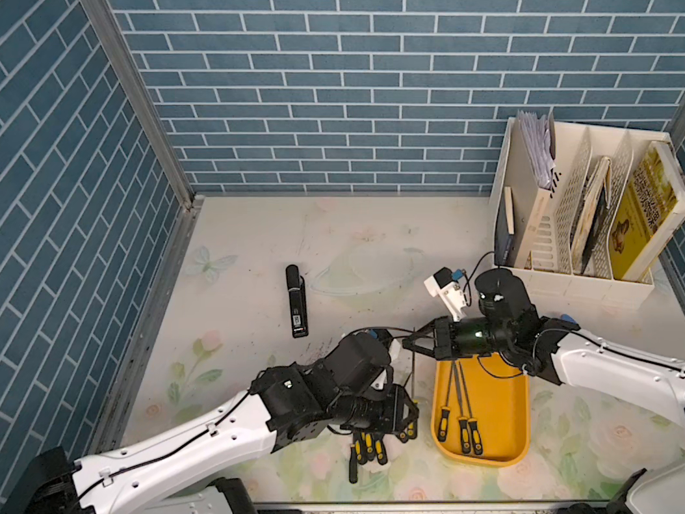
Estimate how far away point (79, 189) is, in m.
0.85
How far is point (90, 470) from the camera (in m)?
0.43
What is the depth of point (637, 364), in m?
0.54
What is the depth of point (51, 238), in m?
0.78
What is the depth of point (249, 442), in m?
0.50
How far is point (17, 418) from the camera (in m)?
0.71
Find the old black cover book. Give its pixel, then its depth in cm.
(587, 237), 103.9 cm
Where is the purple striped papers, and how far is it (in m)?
(537, 129), 0.936 m
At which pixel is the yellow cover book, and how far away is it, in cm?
(659, 203), 90.1 cm
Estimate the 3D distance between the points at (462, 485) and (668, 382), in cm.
43.6
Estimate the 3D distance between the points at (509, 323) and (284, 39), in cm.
69.9
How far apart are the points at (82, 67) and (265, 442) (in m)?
0.77
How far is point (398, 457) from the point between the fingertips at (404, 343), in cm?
20.6
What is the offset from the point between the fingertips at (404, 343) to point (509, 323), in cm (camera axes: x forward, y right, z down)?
-13.7, 14.5, -5.8
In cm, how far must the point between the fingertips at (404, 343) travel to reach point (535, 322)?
22.7
